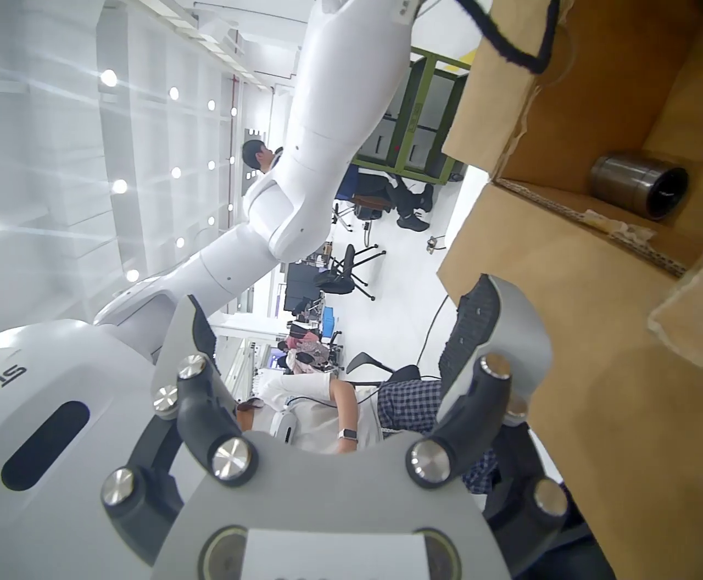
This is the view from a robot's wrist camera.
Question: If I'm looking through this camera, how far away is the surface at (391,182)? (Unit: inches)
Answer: 69.3 in

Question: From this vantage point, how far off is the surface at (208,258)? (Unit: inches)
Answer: 14.7 in

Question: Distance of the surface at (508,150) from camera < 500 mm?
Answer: yes

